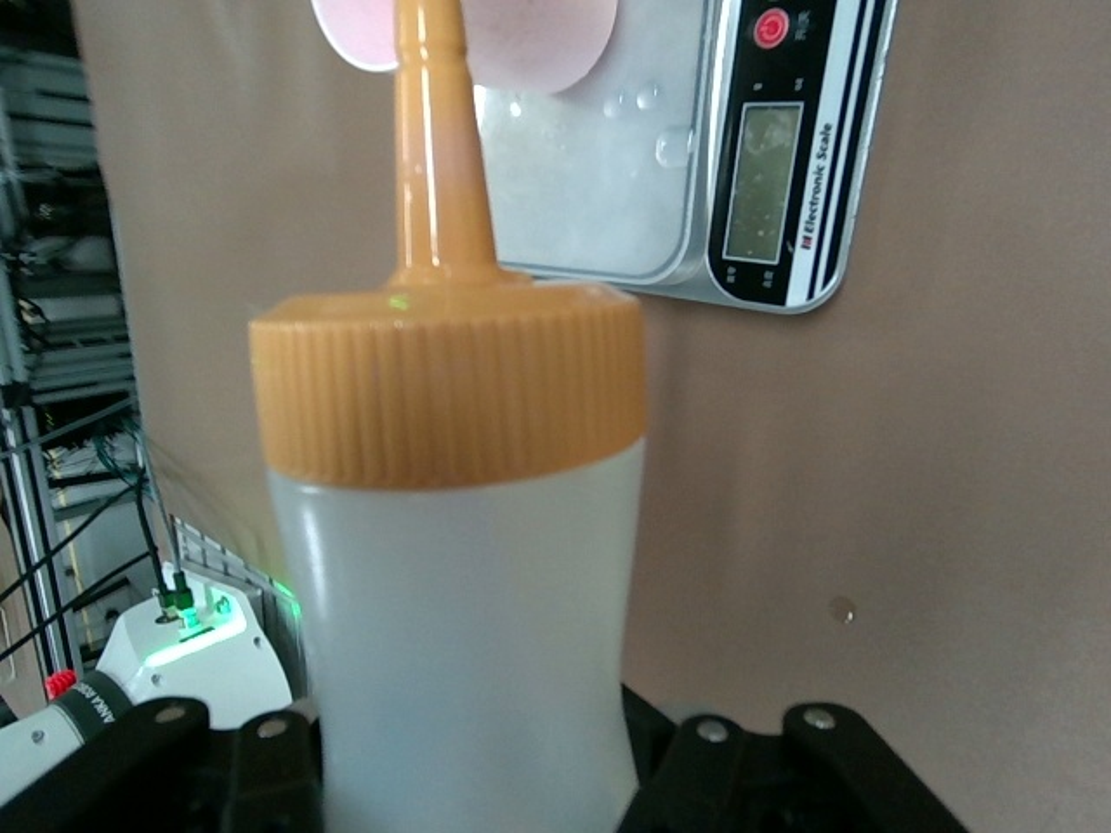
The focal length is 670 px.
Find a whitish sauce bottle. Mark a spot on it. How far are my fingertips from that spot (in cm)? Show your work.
Where the fingertips would meet: at (515, 663), depth ≈ 16.4 cm
Whitish sauce bottle: at (462, 644), depth ≈ 7.7 cm
Forward = object depth − fingertip depth = 7.7 − 16.4 = -8.7 cm
Right of the fingertips ≈ 0.0 cm
Down from the fingertips ≈ -3.4 cm
Distance = √(forward² + right² + down²) = √((-8.7)² + 0.0² + (-3.4)²) = 9.3 cm
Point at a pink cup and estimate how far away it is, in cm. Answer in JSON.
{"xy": [537, 44], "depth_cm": 22.8}
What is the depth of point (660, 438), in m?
0.316
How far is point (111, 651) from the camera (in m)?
0.567
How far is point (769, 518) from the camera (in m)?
0.292
